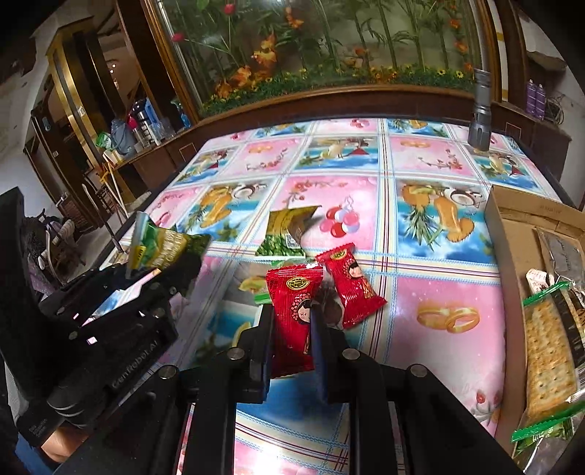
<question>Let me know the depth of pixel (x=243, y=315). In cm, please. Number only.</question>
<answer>17.8</answer>
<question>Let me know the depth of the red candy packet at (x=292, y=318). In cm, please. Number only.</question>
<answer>11.3</answer>
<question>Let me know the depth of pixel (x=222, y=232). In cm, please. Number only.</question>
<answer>26.1</answer>
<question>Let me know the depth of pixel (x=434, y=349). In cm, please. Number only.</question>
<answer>11.8</answer>
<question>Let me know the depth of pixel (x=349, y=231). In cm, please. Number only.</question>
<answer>20.8</answer>
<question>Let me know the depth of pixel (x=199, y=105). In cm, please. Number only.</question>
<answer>112.0</answer>
